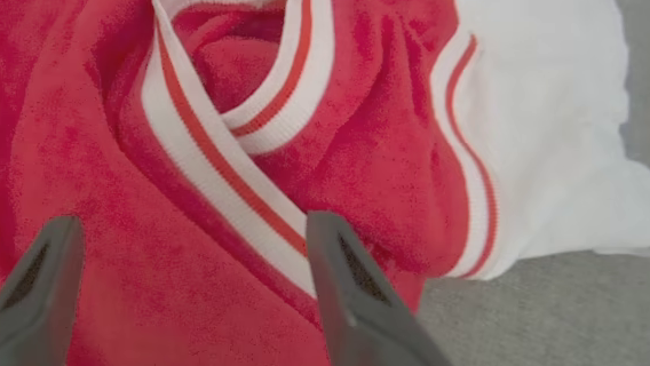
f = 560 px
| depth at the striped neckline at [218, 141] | 140 millimeters |
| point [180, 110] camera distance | 141 millimeters |
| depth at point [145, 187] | 138 millimeters |
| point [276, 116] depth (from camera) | 149 millimeters |
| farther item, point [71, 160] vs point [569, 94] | point [569, 94] |
